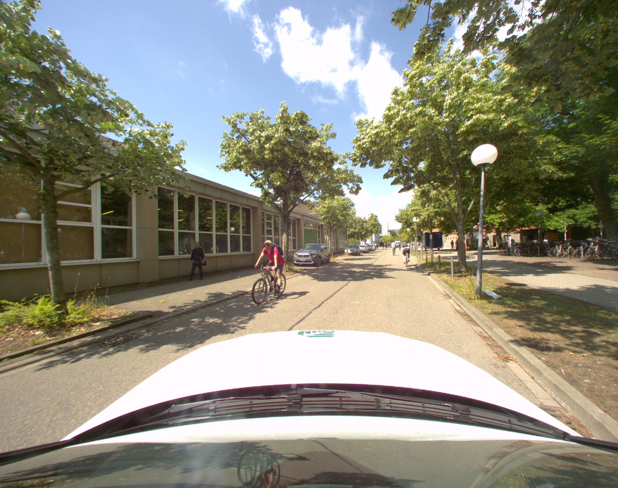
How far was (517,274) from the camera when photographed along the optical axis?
9.19 metres

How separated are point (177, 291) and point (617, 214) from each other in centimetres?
4747

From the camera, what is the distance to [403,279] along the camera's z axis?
9676 mm

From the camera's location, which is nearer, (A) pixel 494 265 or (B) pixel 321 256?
(A) pixel 494 265

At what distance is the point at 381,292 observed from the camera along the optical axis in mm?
7258

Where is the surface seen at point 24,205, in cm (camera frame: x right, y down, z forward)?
(-792, -102, 634)

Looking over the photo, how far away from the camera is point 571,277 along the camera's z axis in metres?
8.04

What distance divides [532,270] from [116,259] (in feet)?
54.7

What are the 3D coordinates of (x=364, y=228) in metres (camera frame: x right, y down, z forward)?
(10.25, -2.75, 46.43)

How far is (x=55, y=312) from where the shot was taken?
4.30m

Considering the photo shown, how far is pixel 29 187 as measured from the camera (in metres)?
6.48

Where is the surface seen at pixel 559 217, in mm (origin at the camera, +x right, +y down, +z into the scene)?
(31894, -3236, 29930)

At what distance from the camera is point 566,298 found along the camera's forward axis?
538cm

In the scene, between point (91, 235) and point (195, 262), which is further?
point (195, 262)

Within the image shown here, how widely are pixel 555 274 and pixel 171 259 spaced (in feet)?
50.8

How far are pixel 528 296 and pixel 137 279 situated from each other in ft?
40.4

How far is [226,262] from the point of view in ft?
44.0

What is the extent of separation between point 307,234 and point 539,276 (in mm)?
20008

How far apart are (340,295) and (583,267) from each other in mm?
11726

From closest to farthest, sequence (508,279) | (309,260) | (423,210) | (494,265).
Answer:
(508,279)
(494,265)
(309,260)
(423,210)

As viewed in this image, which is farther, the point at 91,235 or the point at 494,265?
the point at 494,265

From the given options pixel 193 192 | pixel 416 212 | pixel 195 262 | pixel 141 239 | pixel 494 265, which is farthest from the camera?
pixel 416 212

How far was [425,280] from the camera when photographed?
9454 mm
